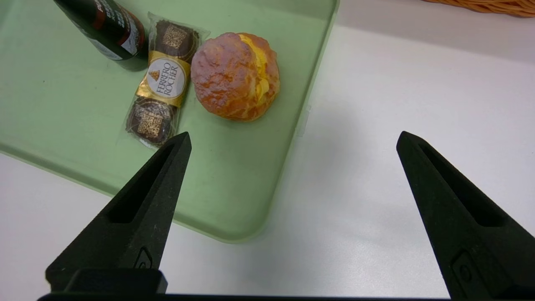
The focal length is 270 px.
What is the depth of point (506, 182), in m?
0.22
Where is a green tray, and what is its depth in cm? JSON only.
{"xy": [67, 90], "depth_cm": 29.4}
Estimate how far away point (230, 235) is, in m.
0.24
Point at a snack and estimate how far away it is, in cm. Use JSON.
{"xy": [235, 69], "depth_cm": 20.7}
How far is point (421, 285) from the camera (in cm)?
21.7
